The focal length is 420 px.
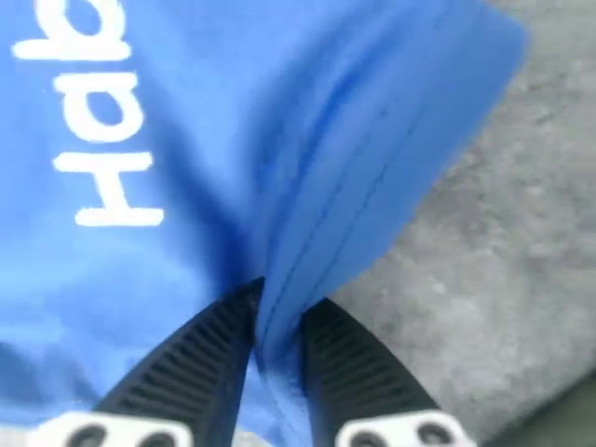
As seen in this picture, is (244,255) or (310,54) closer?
(310,54)

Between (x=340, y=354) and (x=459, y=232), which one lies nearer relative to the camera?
(x=340, y=354)

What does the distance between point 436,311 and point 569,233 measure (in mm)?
44

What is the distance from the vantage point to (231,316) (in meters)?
0.112

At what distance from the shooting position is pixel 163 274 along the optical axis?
125mm

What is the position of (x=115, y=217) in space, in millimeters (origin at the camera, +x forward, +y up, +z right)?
(116, 2, -53)

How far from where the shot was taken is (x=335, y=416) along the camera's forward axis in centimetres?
8.1

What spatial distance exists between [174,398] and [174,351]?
0.046 feet

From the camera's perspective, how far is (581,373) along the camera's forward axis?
5.75 inches

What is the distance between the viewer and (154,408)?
3.17 inches

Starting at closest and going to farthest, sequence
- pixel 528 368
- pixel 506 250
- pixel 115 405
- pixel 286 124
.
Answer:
1. pixel 115 405
2. pixel 286 124
3. pixel 506 250
4. pixel 528 368

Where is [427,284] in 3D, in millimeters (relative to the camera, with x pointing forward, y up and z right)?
(130, -19, 37)

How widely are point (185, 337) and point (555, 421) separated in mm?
139

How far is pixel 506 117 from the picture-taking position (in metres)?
0.101

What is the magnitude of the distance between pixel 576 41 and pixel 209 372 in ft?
0.351

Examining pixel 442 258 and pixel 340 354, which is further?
pixel 442 258

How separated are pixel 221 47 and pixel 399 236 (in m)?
0.067

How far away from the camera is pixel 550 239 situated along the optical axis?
0.119 m

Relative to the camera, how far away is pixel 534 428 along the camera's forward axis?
0.159 metres

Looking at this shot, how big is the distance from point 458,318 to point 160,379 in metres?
0.094

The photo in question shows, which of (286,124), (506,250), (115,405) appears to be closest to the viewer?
(115,405)

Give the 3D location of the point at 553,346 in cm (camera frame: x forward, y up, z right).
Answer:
(14.2, -4.1, 8.3)

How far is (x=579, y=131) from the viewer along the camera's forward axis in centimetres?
10.2
